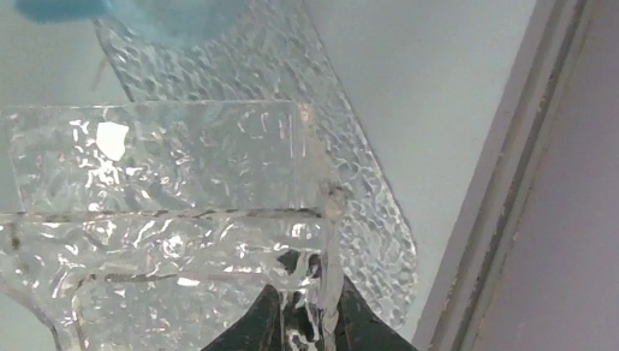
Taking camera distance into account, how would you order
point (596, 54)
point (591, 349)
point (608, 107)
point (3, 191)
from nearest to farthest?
point (3, 191) < point (591, 349) < point (608, 107) < point (596, 54)

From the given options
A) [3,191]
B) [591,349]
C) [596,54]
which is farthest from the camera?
[596,54]

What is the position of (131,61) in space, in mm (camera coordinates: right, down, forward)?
(-100, -64, 298)

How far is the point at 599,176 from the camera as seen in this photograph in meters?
0.36

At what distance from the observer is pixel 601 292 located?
31.9 cm

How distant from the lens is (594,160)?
14.64 inches

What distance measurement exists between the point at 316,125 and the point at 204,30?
8.6cm

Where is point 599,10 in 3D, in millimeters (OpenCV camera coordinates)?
(238, -135, 434)

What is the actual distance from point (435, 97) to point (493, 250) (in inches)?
5.01

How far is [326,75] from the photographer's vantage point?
0.33 m

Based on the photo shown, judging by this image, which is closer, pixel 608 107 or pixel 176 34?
pixel 176 34

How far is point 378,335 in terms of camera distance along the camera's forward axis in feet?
0.31

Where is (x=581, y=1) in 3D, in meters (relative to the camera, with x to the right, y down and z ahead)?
(0.219, -0.139, 0.426)

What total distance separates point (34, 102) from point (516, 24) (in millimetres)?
316

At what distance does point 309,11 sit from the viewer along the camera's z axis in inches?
12.96

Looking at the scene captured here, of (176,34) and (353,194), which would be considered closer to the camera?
(176,34)

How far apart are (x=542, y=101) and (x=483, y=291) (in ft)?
0.51

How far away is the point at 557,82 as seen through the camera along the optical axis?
422 millimetres

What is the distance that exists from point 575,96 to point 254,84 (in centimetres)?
26.6

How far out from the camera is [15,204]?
0.28 meters

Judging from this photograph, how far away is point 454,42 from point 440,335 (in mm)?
208

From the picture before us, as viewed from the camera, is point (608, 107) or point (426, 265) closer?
point (426, 265)

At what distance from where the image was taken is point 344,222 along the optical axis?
0.33m
